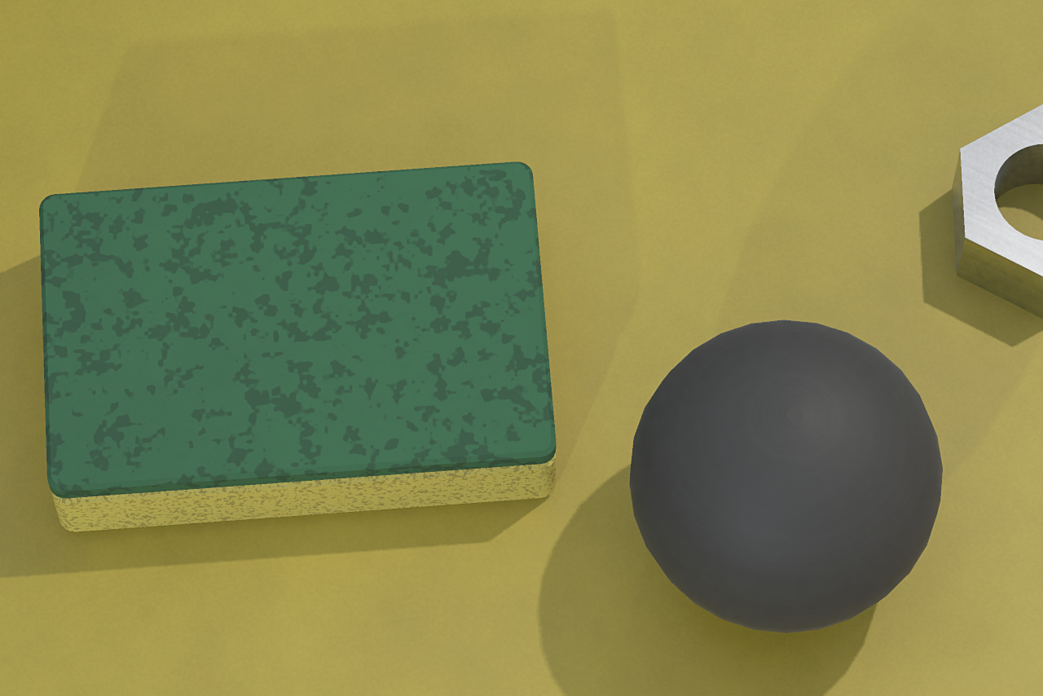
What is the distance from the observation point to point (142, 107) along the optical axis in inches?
36.29

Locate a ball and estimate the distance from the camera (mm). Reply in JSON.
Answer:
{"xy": [785, 476], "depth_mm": 814}

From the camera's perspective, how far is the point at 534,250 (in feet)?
2.88

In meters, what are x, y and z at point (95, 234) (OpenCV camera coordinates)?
(-0.094, -0.025, 0.879)

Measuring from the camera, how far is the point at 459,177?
88.4 centimetres

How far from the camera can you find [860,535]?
32.25 inches

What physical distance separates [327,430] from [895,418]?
0.410ft

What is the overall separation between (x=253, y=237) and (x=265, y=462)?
0.05 meters

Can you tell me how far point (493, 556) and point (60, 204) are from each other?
12.4 cm

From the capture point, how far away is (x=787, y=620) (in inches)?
32.78

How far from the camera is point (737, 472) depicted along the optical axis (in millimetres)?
816

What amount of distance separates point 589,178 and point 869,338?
0.07 metres

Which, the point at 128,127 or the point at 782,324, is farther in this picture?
the point at 128,127

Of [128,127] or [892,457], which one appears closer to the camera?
[892,457]

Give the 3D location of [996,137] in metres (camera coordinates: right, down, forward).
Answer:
(0.107, -0.048, 0.895)

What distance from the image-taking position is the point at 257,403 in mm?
862

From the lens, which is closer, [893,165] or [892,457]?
[892,457]

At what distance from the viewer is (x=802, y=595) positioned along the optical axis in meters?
0.82
